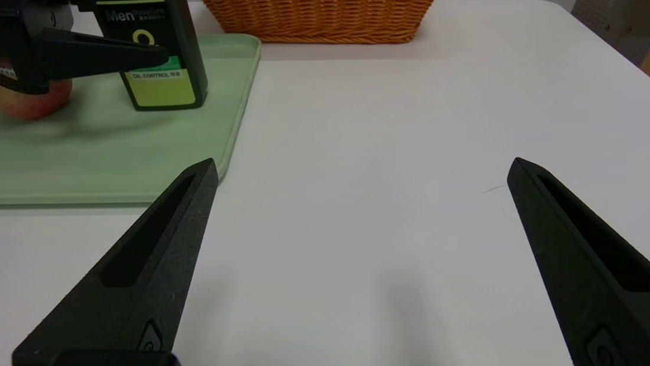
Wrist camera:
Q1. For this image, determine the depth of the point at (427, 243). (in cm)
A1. Close to 23.2 cm.

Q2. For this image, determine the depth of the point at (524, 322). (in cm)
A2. Close to 19.3 cm.

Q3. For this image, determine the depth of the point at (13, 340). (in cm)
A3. Close to 19.0 cm.

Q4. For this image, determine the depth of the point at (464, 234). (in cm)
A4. Close to 23.6 cm.

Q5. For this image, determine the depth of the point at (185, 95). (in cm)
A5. Close to 33.3 cm.

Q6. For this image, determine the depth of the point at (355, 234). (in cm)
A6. Close to 23.8 cm.

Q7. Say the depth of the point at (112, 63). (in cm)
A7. I'd say 26.1 cm.

